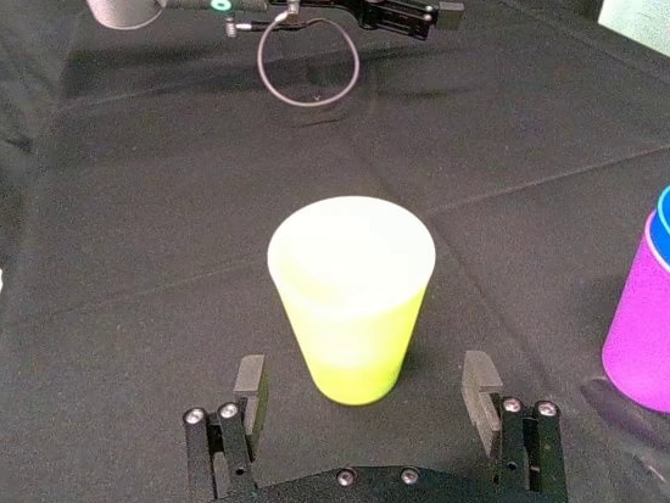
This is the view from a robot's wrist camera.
Input: Pixel (567, 456) is how far from the yellow-green cup near (352, 294)? I need it in centimetres.
Output: ~11.4 centimetres
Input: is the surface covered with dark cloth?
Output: yes, a dark cloth
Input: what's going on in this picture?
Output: a gripper is open around a yellow-green cup on a dark cloth, with a purple cup holding a blue one at the right and part of another robot arm at the top.
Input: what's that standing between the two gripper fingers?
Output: it's a bright yellow-green cup.
